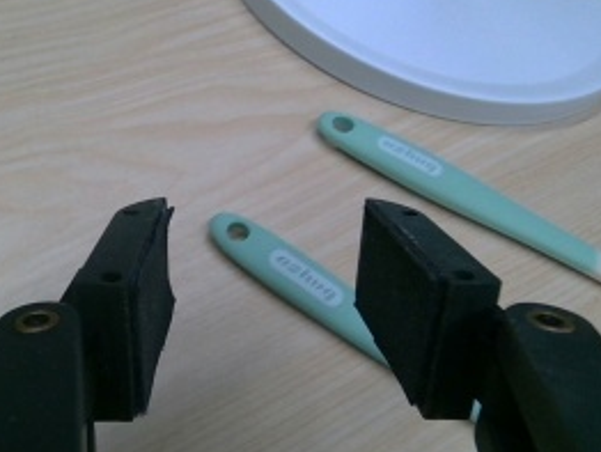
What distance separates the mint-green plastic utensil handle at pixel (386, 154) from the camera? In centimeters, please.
17.5 cm.

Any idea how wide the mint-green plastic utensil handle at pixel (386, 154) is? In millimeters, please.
14 mm.

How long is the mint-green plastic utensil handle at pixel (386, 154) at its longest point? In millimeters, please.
106 mm.

